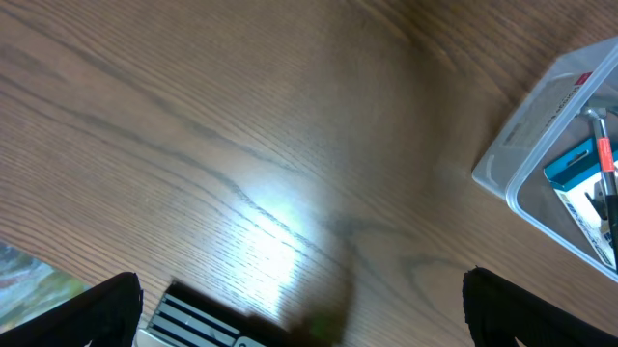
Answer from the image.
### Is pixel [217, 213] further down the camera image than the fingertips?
No

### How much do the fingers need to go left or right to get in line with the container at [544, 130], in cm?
Right: 19.9cm

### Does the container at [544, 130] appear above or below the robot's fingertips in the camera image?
Above

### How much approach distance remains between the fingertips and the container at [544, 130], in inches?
7.2in

